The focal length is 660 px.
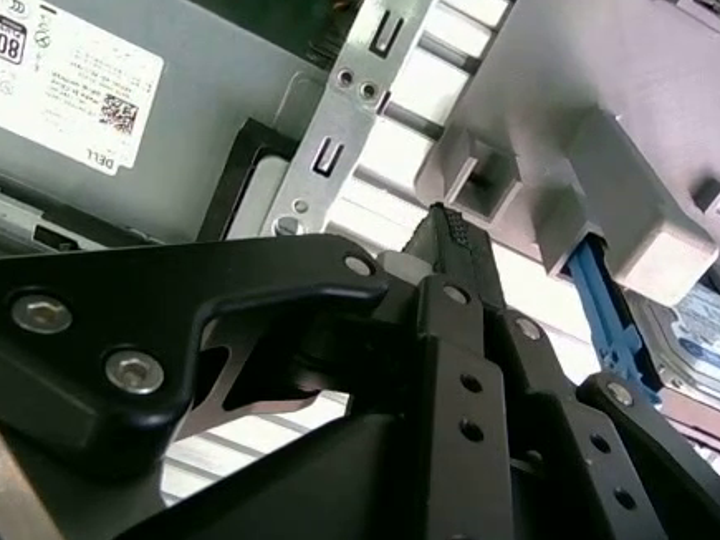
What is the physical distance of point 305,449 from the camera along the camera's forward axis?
80 mm

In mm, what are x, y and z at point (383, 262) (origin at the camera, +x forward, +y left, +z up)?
(131, -5, 1)

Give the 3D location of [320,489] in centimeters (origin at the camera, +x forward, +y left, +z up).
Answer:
(7.4, 0.4, -2.5)

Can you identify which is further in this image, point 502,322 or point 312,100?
point 312,100

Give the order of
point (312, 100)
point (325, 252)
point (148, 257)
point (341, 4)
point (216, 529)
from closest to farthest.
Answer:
point (216, 529) → point (148, 257) → point (325, 252) → point (312, 100) → point (341, 4)

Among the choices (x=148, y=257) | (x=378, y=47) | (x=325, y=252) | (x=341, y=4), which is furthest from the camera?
(x=341, y=4)

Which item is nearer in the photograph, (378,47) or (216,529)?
(216,529)

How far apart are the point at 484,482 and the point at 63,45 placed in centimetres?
17.8

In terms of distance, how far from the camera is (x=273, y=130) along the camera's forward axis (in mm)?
196

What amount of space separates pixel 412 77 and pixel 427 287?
0.814 ft

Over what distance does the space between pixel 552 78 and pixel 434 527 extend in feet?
1.005

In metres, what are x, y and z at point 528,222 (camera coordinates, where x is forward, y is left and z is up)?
(0.372, -0.097, 0.027)

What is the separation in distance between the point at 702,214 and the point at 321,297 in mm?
322

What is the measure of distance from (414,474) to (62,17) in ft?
0.570

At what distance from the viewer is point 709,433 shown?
0.805 ft

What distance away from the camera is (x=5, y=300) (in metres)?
0.077

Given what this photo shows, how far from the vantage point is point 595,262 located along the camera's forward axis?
12.48 inches

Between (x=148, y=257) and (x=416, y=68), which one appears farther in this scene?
(x=416, y=68)

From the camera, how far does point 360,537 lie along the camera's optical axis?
70 mm

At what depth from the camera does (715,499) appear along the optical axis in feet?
0.300

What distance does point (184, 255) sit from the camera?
0.098 m

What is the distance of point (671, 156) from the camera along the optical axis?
13.49 inches
